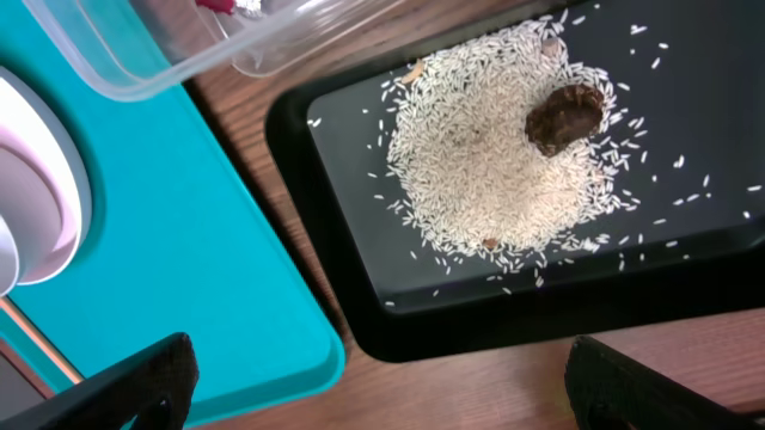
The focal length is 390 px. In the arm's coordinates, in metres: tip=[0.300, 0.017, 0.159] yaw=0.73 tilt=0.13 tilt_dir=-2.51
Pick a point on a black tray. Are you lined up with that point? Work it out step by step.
Black tray: at (697, 96)
Spot straight below the gripper: (413, 164)
Error right in the image ≈ 0.150 m
Error up in the image ≈ 0.046 m
Image right, in the arm's axes = (cos(yaw), sin(yaw)) = (cos(0.73), sin(0.73)) = (0.745, 0.667)
Image up, in the arm's axes = (-sin(yaw), cos(yaw)) = (-0.667, 0.745)
Move = error right × image right + error up × image up = 0.150 × (0.745, 0.667) + 0.046 × (-0.667, 0.745) = (0.081, 0.134) m
Target = tip + move = (0.300, 0.017) + (0.081, 0.134) = (0.381, 0.151) m
Length of the move = √(0.081² + 0.134²) = 0.157 m
Lined up (within 0.02 m)? 0.157 ≥ 0.02, so no
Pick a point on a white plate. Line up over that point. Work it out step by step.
White plate: at (32, 131)
Spot straight below the gripper: (413, 164)
Error right in the image ≈ -0.263 m
Error up in the image ≈ 0.014 m
Image right, in the arm's axes = (cos(yaw), sin(yaw)) = (cos(0.73), sin(0.73)) = (0.745, 0.667)
Image up, in the arm's axes = (-sin(yaw), cos(yaw)) = (-0.667, 0.745)
Move = error right × image right + error up × image up = -0.263 × (0.745, 0.667) + 0.014 × (-0.667, 0.745) = (-0.205, -0.165) m
Target = tip + move = (0.300, 0.017) + (-0.205, -0.165) = (0.095, -0.148) m
Length of the move = √((-0.205)² + (-0.165)²) = 0.263 m
Lined up before the move (within 0.02 m)? 0.263 ≥ 0.02, so no
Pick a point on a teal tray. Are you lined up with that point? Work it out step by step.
Teal tray: at (182, 268)
Spot straight below the gripper: (413, 164)
Error right in the image ≈ -0.181 m
Error up in the image ≈ -0.094 m
Image right, in the arm's axes = (cos(yaw), sin(yaw)) = (cos(0.73), sin(0.73)) = (0.745, 0.667)
Image up, in the arm's axes = (-sin(yaw), cos(yaw)) = (-0.667, 0.745)
Move = error right × image right + error up × image up = -0.181 × (0.745, 0.667) + (-0.094) × (-0.667, 0.745) = (-0.072, -0.191) m
Target = tip + move = (0.300, 0.017) + (-0.072, -0.191) = (0.228, -0.174) m
Length of the move = √((-0.072)² + (-0.191)²) = 0.204 m
Lined up (within 0.02 m)? 0.204 ≥ 0.02, so no
